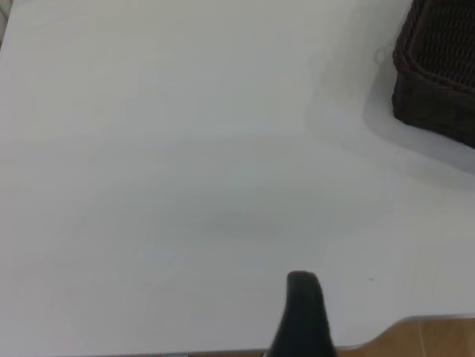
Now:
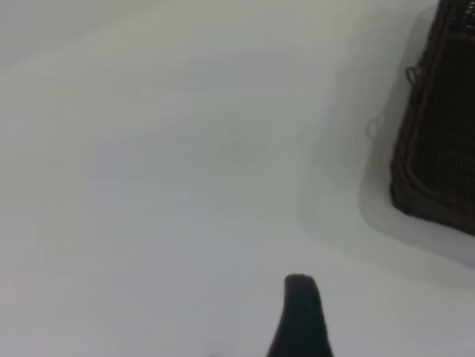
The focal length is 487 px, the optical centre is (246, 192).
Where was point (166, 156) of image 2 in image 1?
[190, 66]
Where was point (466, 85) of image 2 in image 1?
[466, 24]
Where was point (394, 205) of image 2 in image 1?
[395, 116]
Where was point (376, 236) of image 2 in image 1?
[377, 141]
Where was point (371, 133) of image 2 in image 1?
[378, 60]
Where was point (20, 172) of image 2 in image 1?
[59, 69]
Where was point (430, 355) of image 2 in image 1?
[422, 240]
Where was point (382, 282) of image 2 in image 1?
[381, 178]
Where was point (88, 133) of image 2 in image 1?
[122, 44]
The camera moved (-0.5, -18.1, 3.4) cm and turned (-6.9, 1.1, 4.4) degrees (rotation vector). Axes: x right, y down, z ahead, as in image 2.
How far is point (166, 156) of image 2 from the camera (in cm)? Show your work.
Match in image 1: (190, 66)
Lens distortion: small
Corrected for the turn = (190, 66) rotated by (6.9, -1.1, -4.4) degrees = (166, 6)
Parallax in y = 6 − 156 = -150 px
Pixels from centre = 6 − 192 = -186 px
Depth = (focal length × move down − pixels from centre × move ahead) / parallax = (487 × (-18.1) − (-186) × 3.4) / (-150) = (-8814.7 − (-632.4)) / (-150) = -8182.3 / (-150) = 54.5 cm
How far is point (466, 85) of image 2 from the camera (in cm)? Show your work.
Match in image 1: (466, 24)
Lens distortion: small
Corrected for the turn = (466, 24) rotated by (6.9, -1.1, -4.4) degrees = (450, -60)
Parallax in y = -60 − 85 = -145 px
Pixels from centre = -60 − 192 = -252 px
Depth = (focal length × move down − pixels from centre × move ahead) / parallax = (487 × (-18.1) − (-252) × 3.4) / (-145) = (-8814.7 − (-856.8)) / (-145) = -7957.9 / (-145) = 54.9 cm
